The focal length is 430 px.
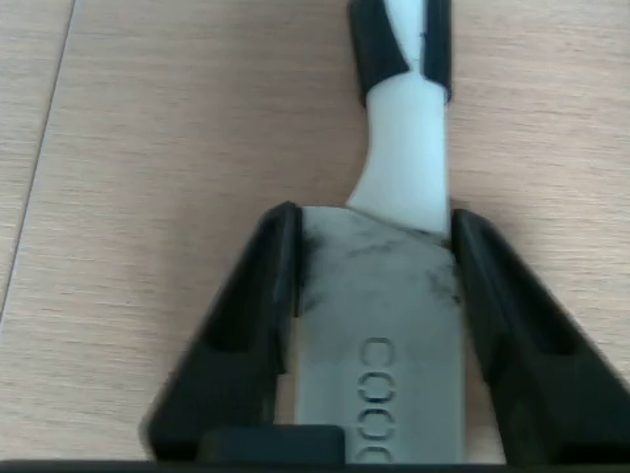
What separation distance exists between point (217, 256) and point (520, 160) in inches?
4.31

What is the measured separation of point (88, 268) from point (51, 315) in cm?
1.8

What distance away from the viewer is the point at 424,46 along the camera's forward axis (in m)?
0.132

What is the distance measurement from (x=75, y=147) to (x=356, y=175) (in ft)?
0.329

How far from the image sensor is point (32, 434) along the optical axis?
0.133 m

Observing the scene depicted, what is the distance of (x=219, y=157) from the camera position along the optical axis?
0.155 metres

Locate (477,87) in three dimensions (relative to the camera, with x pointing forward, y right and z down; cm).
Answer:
(15.0, 5.9, -5.4)

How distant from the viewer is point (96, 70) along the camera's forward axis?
16.5 centimetres

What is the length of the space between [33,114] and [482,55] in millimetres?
164

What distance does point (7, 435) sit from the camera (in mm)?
133

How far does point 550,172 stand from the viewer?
14.2 centimetres

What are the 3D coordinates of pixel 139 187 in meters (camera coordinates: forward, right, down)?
(0.153, -0.060, -0.017)

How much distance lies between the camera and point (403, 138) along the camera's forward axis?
13.1 centimetres

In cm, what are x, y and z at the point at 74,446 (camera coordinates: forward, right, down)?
(13.2, -7.2, 6.3)

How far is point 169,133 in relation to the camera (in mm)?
158

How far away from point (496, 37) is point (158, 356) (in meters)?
0.161

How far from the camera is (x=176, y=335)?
0.457 ft

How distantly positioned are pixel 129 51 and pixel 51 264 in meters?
0.084
